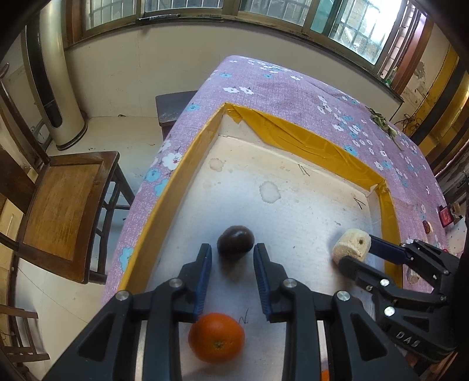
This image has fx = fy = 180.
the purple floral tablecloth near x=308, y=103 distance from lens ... 0.294 meters.
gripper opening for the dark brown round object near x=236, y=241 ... 0.027 meters.
